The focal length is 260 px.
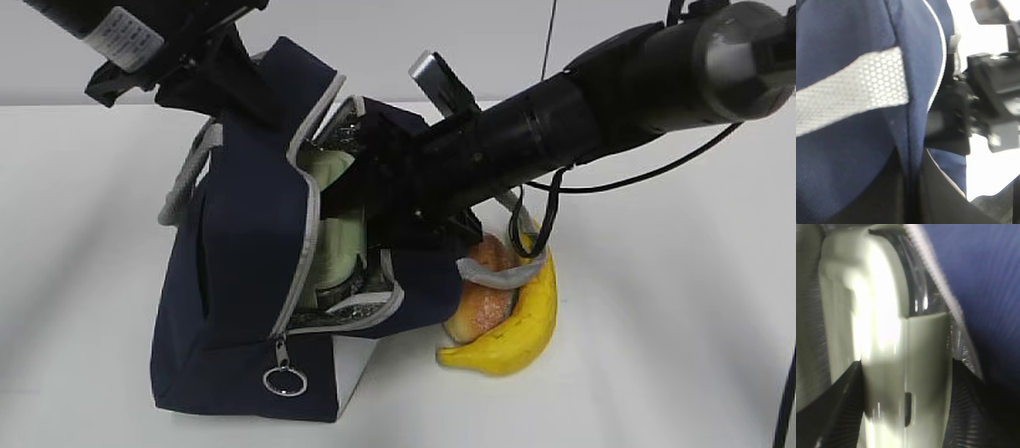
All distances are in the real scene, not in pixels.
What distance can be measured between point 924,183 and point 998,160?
1.431 ft

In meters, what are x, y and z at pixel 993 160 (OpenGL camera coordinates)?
(0.155, -0.087, -0.477)

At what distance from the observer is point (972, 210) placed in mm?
70

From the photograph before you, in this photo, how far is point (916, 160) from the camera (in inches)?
3.86

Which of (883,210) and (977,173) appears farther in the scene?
(977,173)

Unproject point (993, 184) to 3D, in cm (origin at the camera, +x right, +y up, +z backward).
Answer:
(15.6, -13.3, -48.0)

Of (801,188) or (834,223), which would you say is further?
(801,188)

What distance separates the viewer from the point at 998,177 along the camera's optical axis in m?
0.49

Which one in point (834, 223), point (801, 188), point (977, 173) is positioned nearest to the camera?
point (834, 223)

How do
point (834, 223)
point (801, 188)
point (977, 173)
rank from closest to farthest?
point (834, 223), point (801, 188), point (977, 173)

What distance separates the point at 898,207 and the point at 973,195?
41.7cm

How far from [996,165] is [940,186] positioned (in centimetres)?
43.4

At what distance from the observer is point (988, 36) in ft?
1.49

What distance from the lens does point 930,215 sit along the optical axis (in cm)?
6.6

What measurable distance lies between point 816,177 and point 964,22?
14.63 inches

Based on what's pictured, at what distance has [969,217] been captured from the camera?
2.59 inches

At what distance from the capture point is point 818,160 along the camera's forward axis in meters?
0.12

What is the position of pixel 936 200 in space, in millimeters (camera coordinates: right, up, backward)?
(8, -25, -75)

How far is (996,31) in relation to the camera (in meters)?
0.46

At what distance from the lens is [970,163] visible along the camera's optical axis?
446 mm

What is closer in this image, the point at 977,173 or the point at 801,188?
the point at 801,188

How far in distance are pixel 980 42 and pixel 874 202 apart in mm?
419
